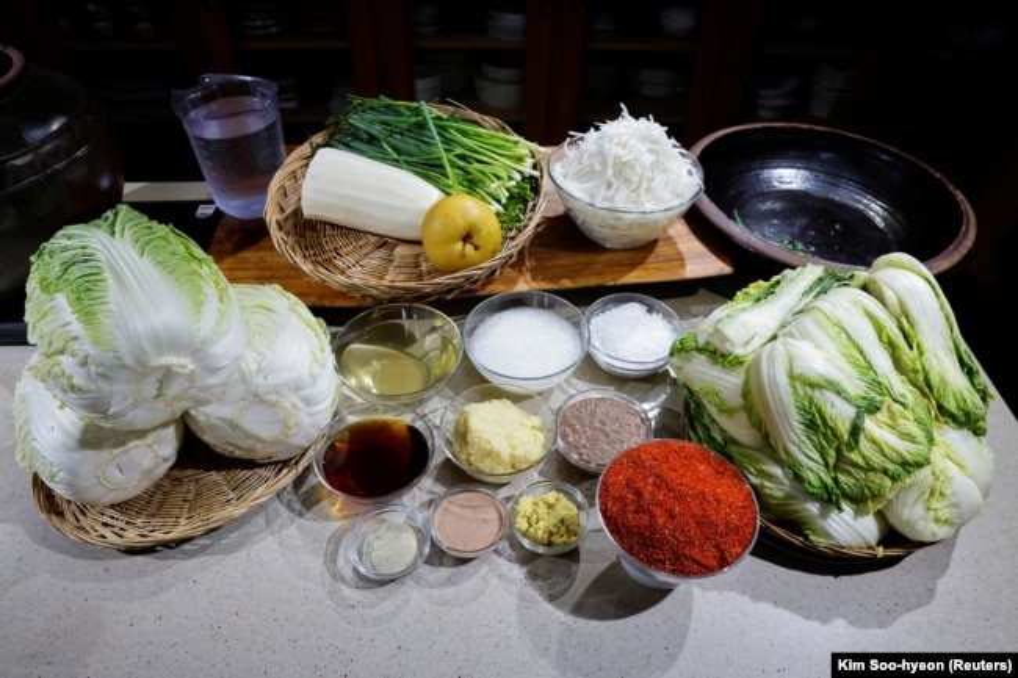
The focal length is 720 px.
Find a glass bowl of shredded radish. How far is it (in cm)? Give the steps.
Position in the image: (625, 180)
Edge pixels: (548, 174), (702, 185)
Apparent size = sqrt((702 - 548)**2 + (185 - 174)**2) = 154 px
True size ~ 23.1 cm
Distance = focal length * true size / apparent size = 720 * 23.1 / 154 = 108.0 cm
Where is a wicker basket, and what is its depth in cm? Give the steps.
Position in the image: (368, 249)
Edge pixels: (268, 227), (516, 256)
Apparent size = sqrt((516 - 268)**2 + (256 - 227)**2) = 250 px
True size ~ 38.1 cm
Distance = focal length * true size / apparent size = 720 * 38.1 / 250 = 109.7 cm
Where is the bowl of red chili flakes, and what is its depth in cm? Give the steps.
Position in the image: (677, 512)
Edge pixels: (597, 486), (755, 539)
Apparent size = sqrt((755 - 597)**2 + (539 - 486)**2) = 167 px
True size ~ 17.5 cm
Distance = focal length * true size / apparent size = 720 * 17.5 / 167 = 75.4 cm
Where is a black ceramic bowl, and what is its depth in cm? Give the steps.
Position in the image: (827, 198)
Edge pixels: (705, 173), (974, 229)
Apparent size = sqrt((974 - 705)**2 + (229 - 173)**2) = 275 px
True size ~ 45.6 cm
Distance = focal length * true size / apparent size = 720 * 45.6 / 275 = 119.4 cm
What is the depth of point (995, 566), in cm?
82.2
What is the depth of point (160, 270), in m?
0.71
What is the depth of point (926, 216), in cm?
114.1
